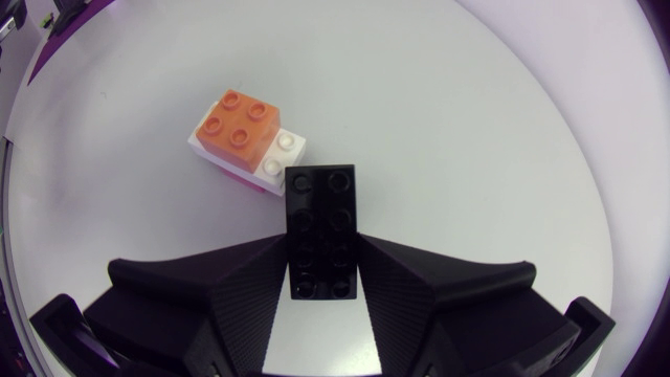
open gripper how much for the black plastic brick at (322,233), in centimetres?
2.9 centimetres.
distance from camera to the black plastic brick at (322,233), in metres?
0.097 metres.
